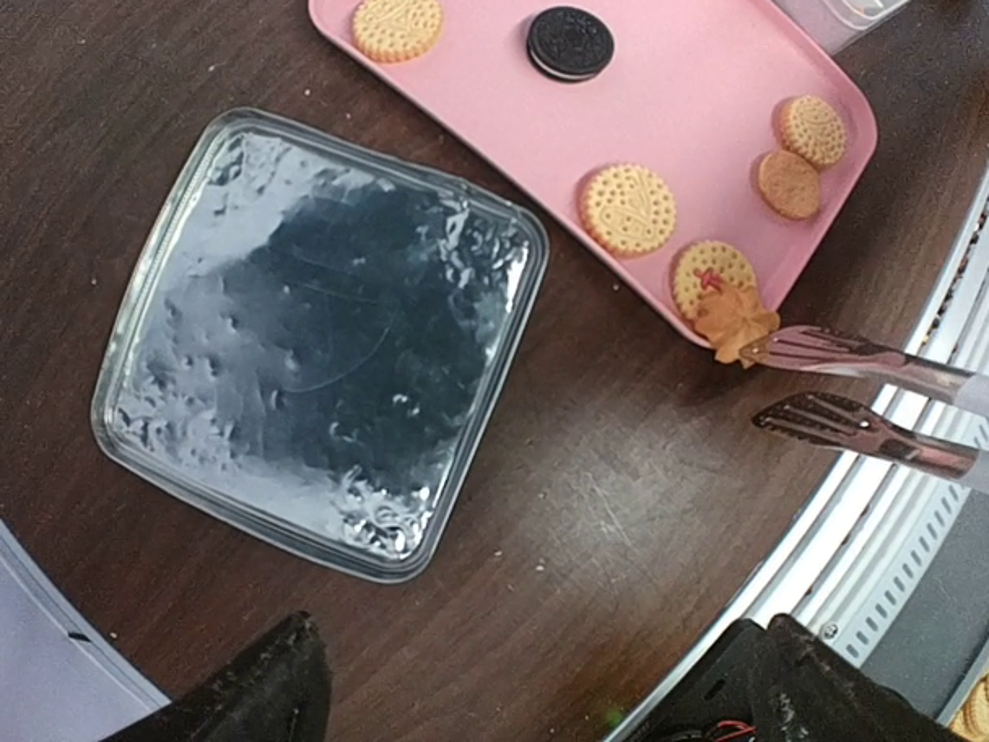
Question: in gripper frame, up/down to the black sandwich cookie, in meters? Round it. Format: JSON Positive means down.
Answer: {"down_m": -0.14}

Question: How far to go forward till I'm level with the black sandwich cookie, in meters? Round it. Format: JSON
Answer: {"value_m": 0.24}

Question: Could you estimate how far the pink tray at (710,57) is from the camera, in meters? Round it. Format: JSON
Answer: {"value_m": 0.28}

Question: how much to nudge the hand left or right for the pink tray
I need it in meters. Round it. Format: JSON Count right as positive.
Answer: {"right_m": 0.10}

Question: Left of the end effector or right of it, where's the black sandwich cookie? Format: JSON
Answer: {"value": "right"}

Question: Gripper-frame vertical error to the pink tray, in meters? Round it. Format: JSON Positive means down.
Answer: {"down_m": -0.14}

